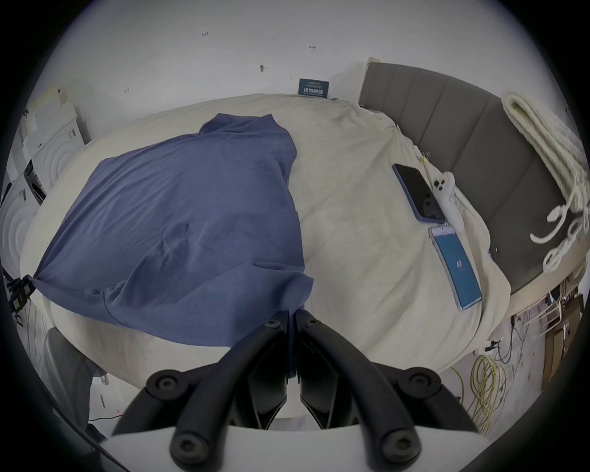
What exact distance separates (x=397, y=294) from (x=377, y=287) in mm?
29

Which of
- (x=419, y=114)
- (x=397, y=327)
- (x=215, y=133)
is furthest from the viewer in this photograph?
(x=419, y=114)

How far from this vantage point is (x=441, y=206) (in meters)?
0.270

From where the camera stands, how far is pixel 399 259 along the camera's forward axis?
0.210 m

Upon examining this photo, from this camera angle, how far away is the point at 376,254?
212mm

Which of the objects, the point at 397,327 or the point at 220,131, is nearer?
the point at 397,327

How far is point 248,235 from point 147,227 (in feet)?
0.532

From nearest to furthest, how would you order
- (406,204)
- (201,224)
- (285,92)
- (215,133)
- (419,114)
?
(201,224) → (406,204) → (215,133) → (419,114) → (285,92)

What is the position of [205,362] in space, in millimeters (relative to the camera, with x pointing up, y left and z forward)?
(-124, 89, 128)

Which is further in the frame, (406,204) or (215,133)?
(215,133)

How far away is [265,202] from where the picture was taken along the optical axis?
0.234 m

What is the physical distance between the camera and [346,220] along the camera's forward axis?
24.2 centimetres

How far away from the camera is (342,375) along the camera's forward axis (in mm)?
50

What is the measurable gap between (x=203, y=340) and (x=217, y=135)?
1.317 ft

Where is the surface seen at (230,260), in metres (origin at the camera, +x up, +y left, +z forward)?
(-0.027, 0.073, 0.186)

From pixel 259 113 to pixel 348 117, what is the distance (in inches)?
12.41

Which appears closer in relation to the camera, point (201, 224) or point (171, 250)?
point (171, 250)

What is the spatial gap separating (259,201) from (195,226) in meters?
0.093

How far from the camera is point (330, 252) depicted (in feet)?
0.691

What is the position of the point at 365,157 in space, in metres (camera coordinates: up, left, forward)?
(0.176, -0.156, 0.344)

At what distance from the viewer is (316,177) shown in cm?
29.1

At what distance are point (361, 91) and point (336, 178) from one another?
0.880 metres

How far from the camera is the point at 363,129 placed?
45.4 centimetres
